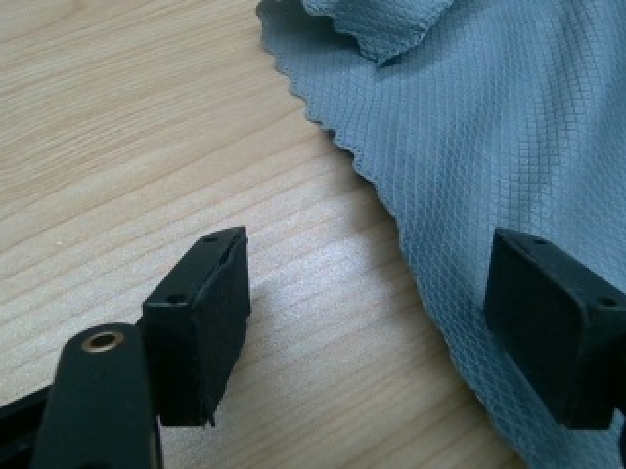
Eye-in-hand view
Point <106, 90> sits 14.9 cm from the camera.
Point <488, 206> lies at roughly 10.1 cm from the camera.
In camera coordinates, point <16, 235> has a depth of 11.9 cm.
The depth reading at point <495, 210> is 10.1 cm.
